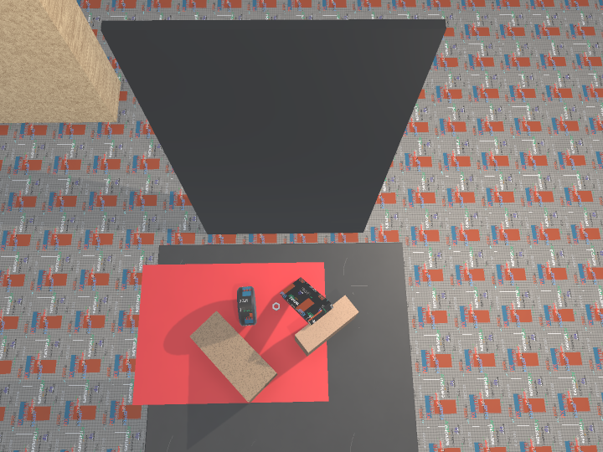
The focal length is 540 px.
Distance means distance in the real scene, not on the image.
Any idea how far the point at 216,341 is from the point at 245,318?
9.5 centimetres
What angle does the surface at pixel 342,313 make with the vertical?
90 degrees
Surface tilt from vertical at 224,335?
71 degrees
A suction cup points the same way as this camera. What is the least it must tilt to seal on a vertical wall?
72 degrees
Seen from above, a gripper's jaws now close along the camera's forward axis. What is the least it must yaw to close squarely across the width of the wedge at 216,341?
45 degrees
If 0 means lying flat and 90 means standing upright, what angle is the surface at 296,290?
47 degrees
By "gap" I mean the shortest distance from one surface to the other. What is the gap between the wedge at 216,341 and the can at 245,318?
1.8 centimetres
